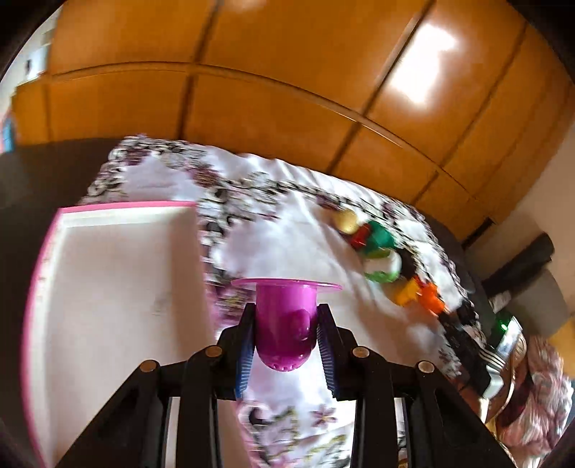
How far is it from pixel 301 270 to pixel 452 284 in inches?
17.85

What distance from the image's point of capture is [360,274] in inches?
12.66

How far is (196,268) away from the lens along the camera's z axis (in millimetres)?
218

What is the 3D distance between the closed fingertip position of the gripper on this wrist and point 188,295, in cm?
11.7

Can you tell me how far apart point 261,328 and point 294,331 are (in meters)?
0.02

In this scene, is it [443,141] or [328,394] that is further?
[443,141]

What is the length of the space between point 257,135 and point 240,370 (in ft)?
1.57

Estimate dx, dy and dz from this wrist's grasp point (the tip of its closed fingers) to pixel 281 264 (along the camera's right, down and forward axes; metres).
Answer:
(-0.004, -0.019, 0.141)

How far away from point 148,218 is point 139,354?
0.509ft

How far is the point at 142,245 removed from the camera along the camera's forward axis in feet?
0.68

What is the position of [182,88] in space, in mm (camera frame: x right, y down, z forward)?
(-203, -319, 308)

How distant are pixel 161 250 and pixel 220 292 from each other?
0.267 feet

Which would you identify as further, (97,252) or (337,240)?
(337,240)

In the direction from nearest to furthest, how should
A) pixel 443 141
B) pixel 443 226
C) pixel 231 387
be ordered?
pixel 231 387, pixel 443 141, pixel 443 226

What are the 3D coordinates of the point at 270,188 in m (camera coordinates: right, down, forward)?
(-0.026, -0.108, 0.365)

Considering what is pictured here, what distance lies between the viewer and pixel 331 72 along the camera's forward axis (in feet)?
1.11

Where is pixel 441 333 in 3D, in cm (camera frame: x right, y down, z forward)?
(29.1, 15.2, 31.5)

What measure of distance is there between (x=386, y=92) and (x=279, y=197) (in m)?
0.38

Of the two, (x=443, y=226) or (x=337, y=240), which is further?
(x=443, y=226)

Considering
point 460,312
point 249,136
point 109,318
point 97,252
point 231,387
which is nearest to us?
point 231,387

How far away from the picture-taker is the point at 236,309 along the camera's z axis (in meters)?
0.21

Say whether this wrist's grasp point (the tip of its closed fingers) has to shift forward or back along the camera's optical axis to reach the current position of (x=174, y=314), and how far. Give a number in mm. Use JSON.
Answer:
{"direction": "forward", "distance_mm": 50}

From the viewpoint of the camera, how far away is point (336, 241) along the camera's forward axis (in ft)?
1.14

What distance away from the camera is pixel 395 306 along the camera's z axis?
1.016ft

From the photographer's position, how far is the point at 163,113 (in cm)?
33.8

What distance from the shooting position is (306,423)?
0.16 metres

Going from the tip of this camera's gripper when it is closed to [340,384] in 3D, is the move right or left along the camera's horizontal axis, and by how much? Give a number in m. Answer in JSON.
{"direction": "right", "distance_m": 0.019}
